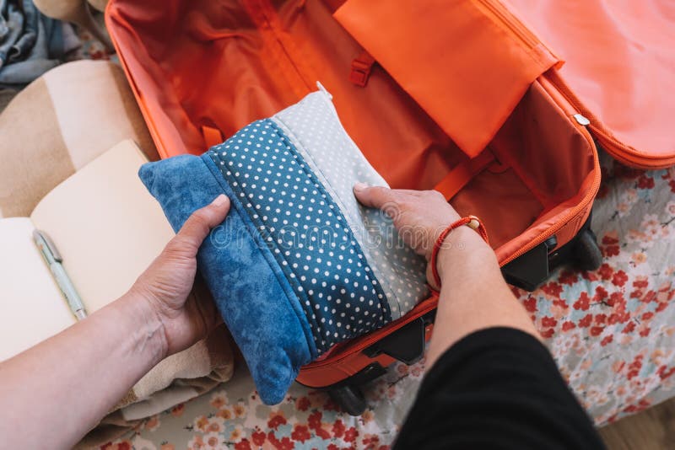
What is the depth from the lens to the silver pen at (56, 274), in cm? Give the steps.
Opposite edges: (38, 229), (83, 318)
Real size parallel to the image plane ~ 15.6 cm
Apparent size = sqrt((83 - 38)**2 + (318 - 229)**2) = 100 px
Focal length ~ 480 px
Depth = focal length * real size / apparent size = 480 * 15.6 / 100 = 74.9 cm
